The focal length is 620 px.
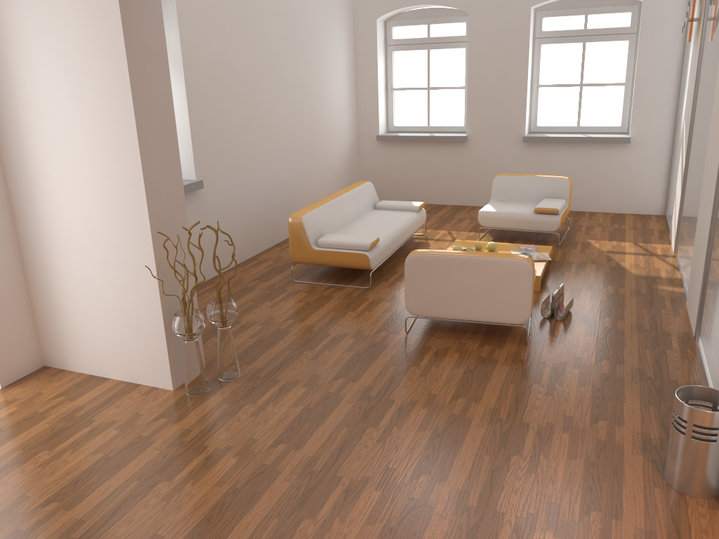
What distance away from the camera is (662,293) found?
17.7ft

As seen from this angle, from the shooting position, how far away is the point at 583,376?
4010 millimetres

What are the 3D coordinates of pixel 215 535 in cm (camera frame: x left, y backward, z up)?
(64, -274, -117)

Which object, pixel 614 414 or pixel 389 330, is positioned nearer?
pixel 614 414

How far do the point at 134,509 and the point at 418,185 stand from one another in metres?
7.00

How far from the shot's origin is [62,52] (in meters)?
3.55

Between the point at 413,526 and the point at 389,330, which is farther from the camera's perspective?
the point at 389,330

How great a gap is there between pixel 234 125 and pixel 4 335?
312 centimetres

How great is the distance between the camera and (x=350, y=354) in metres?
4.44

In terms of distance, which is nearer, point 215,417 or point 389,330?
point 215,417

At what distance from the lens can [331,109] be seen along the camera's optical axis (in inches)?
331

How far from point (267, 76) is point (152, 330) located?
12.7ft

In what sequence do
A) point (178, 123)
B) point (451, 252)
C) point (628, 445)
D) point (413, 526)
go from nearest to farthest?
point (413, 526) → point (628, 445) → point (451, 252) → point (178, 123)

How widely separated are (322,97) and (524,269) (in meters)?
4.76

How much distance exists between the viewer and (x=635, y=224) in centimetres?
766

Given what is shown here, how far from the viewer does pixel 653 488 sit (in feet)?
9.66

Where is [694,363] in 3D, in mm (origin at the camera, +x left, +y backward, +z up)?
(-2221, -4125, -626)

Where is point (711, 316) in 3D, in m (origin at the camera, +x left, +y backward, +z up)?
(-2.26, -3.99, -0.30)

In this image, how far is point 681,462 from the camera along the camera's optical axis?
2869mm

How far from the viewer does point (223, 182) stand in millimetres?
6258

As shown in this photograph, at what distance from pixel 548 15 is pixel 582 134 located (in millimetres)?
1624

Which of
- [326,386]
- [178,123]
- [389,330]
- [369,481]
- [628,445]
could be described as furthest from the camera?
[178,123]

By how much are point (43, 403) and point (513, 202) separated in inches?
215
